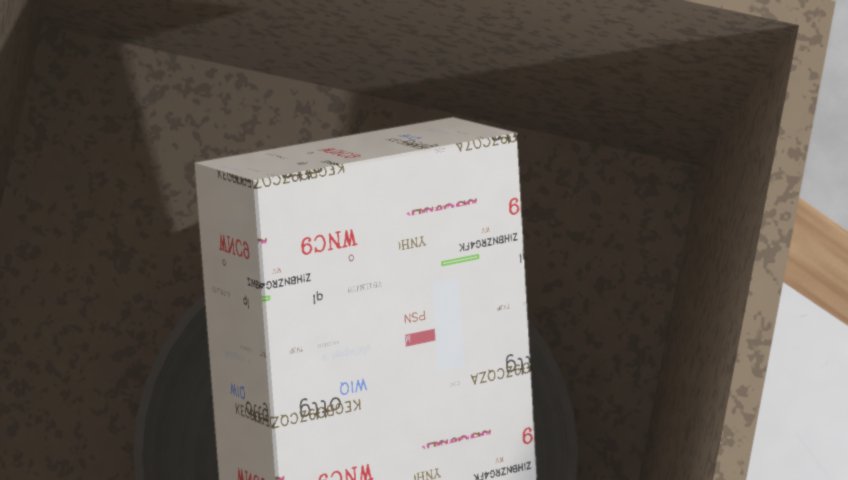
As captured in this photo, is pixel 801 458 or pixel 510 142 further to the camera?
pixel 801 458

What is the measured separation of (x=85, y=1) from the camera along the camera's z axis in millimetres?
1292

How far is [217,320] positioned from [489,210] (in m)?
0.088

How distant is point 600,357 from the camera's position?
1334 millimetres

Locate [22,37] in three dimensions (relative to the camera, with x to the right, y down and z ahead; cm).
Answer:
(-13.6, -6.9, 127.3)

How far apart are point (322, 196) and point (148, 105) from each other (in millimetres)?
258

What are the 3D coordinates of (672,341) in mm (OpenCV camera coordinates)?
(87, 35, 1312)

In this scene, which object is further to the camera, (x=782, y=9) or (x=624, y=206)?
(x=624, y=206)

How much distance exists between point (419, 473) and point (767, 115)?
0.523ft

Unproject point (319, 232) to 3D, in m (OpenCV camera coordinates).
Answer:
(-0.030, -0.002, 1.094)

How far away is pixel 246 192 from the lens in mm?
1086

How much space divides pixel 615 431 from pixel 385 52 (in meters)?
0.163

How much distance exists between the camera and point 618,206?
134.4 centimetres

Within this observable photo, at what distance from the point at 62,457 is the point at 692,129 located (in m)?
0.248

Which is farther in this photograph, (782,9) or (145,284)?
(145,284)

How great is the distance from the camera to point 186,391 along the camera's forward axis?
1.298m

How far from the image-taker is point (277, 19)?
4.140 ft

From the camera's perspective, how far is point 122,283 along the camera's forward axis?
132.7 centimetres

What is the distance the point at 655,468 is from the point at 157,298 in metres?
0.189

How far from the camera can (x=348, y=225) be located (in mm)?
1099

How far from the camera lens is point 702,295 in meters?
1.246
